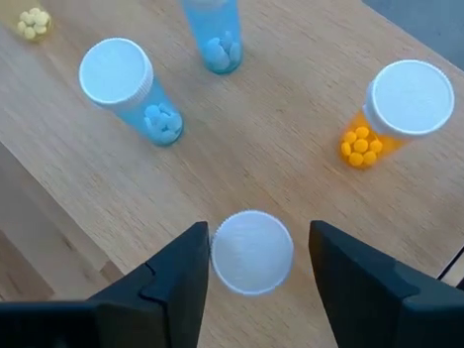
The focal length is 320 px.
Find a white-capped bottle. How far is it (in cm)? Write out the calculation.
Position in the image: (251, 252)
Edge pixels: (252, 210), (252, 295)
Size in the image = 295 − 210 = 85 px
Actual size ≈ 2.6 cm
Distance from the camera = focal length × actual size / size in the image = 320 × 2.6 / 85 = 9.8 cm
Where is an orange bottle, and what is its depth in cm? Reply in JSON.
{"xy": [397, 113], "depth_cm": 10.1}
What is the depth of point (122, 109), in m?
0.120
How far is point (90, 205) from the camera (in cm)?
17.2
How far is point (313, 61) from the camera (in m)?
0.177
